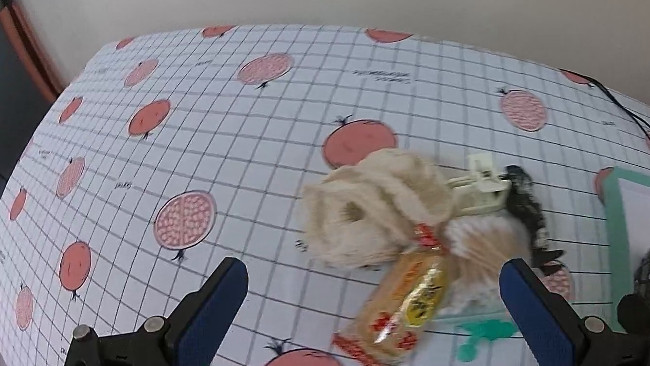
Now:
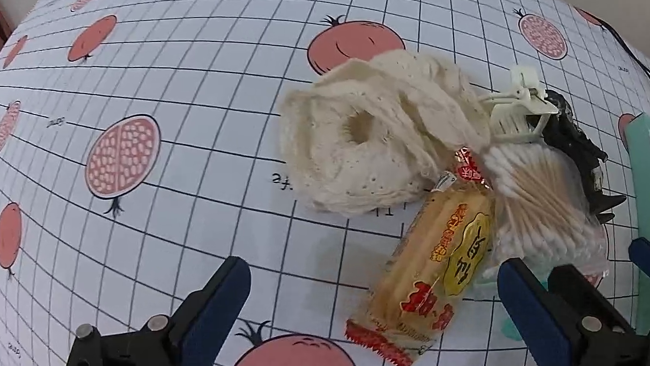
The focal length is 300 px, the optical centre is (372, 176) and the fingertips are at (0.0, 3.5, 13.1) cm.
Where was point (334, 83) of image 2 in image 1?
[335, 181]
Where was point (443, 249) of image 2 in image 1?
[401, 292]
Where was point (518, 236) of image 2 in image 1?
[468, 285]
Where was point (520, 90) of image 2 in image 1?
[476, 174]
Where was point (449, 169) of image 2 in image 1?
[414, 238]
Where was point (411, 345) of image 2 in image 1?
[385, 360]
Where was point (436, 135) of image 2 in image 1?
[406, 215]
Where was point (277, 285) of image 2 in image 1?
[296, 315]
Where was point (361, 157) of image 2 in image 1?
[354, 231]
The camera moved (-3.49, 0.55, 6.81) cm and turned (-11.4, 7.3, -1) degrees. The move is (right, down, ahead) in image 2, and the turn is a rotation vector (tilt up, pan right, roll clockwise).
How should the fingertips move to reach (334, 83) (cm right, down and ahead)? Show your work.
Same point in image 1: (335, 181)
Lens distortion: small
With the camera's turn undone = (335, 181) rotated by (11.4, -7.3, 1) degrees = (295, 119)
Shift in x = 295 − 334 = -39 px
Pixels from centre = 295 − 372 = -77 px
Depth = (focal length × move right − pixels from centre × move ahead) / shift = (300 × (-3.49) − (-77) × 6.81) / (-39) = (-1047 − (-524.37)) / (-39) = -522.63 / (-39) = 13.4 cm
Right of the camera ≈ -1.8 cm
Down from the camera ≈ -4.4 cm
Offset = (right, down, depth) − fingertips = (-1.8, -4.4, 13.4) − (0.0, 3.5, 13.1) = (-1.8, -7.9, 0.3) cm
Between the fingers? no
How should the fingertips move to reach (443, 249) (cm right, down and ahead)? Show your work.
Same point in image 1: (401, 292)
Lens distortion: small
With the camera's turn undone = (401, 292) rotated by (11.4, -7.3, 1) degrees = (361, 227)
Shift in x = 361 − 443 = -82 px
Pixels from centre = 361 − 372 = -11 px
Depth = (focal length × move right − pixels from centre × move ahead) / shift = (300 × (-3.49) − (-11) × 6.81) / (-82) = (-1047 − (-74.91)) / (-82) = -972.09 / (-82) = 11.9 cm
Right of the camera = (x − centre x) × depth / focal length = (443 − 372) × 11.9 / 300 = 2.8 cm
Down from the camera = (y − centre y) × depth / focal length = (249 − 176) × 11.9 / 300 = 2.9 cm
Offset = (right, down, depth) − fingertips = (2.8, 2.9, 11.9) − (0.0, 3.5, 13.1) = (2.8, -0.6, -1.2) cm
Between the fingers? maybe
